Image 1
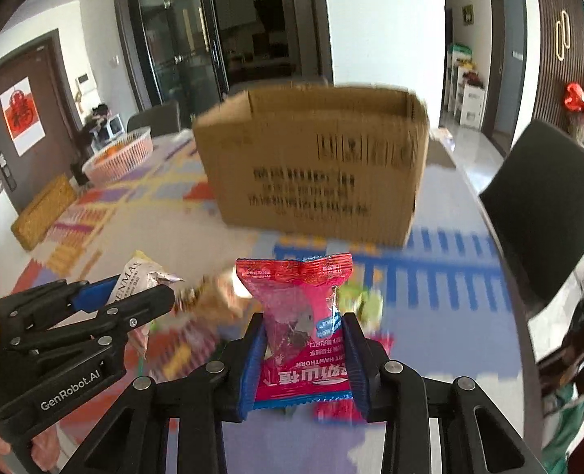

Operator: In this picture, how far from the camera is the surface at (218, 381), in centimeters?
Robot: Approx. 6.5 centimeters.
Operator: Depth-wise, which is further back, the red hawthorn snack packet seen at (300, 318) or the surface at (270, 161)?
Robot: The surface at (270, 161).
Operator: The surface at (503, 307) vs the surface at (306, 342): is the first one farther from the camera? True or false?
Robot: True.
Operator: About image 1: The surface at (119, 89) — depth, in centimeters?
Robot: Approx. 147.6 centimeters.
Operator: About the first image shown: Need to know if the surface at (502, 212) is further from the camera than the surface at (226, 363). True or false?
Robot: True.
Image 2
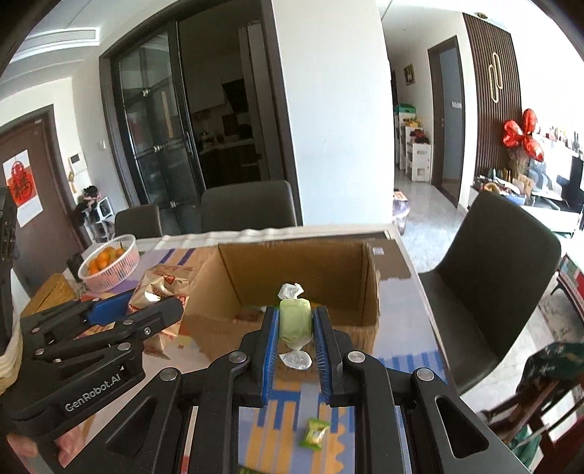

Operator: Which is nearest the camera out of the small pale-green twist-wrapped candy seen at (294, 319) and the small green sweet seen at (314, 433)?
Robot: The small pale-green twist-wrapped candy.
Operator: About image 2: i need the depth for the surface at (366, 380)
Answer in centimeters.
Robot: Approx. 6.0 centimeters.
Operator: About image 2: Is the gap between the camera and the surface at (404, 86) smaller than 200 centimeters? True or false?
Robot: False.
